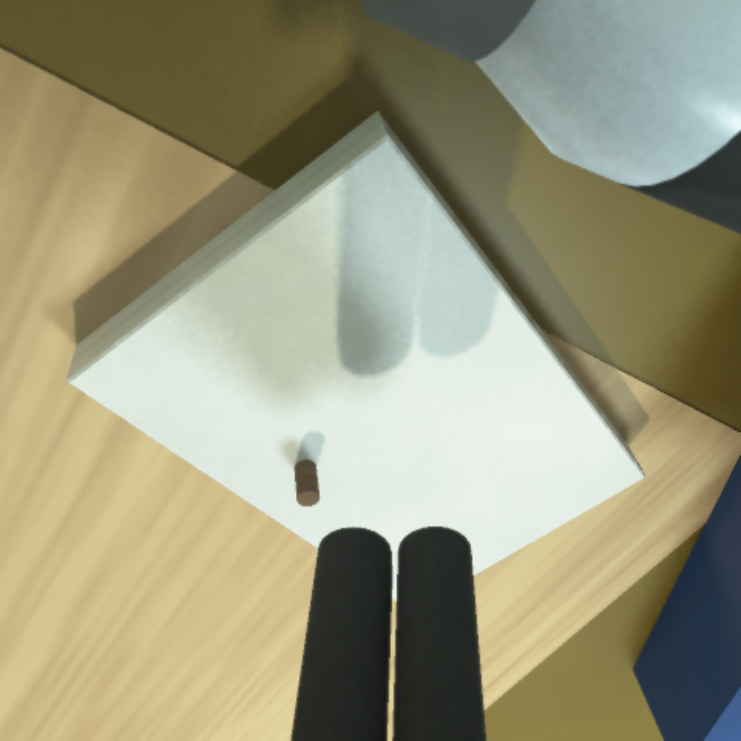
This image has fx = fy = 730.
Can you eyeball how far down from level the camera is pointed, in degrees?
51 degrees.
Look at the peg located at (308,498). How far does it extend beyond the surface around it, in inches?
0.3 inches.
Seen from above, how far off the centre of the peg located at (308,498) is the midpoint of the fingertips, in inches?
0.6 inches.
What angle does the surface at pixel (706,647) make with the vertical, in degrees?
0 degrees.
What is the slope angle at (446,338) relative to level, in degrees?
0 degrees.
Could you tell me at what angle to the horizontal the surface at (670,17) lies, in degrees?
23 degrees.
